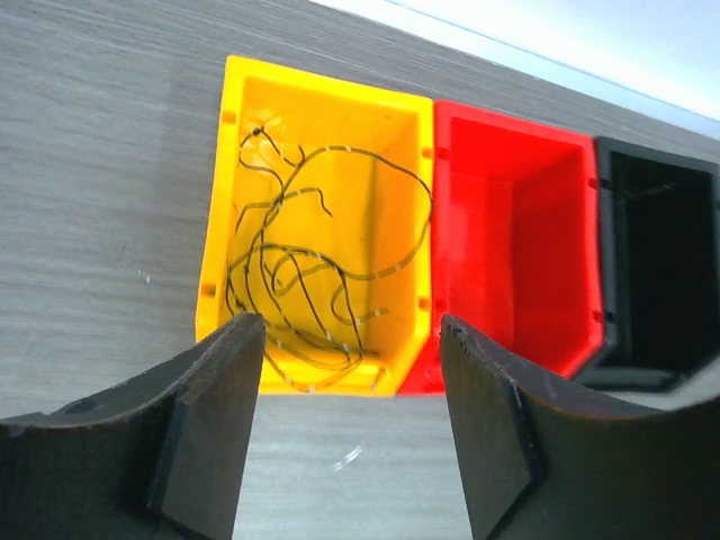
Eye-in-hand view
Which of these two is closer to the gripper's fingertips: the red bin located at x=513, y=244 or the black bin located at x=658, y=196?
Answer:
The red bin
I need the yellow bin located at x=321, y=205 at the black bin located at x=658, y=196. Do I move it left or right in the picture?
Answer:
Right
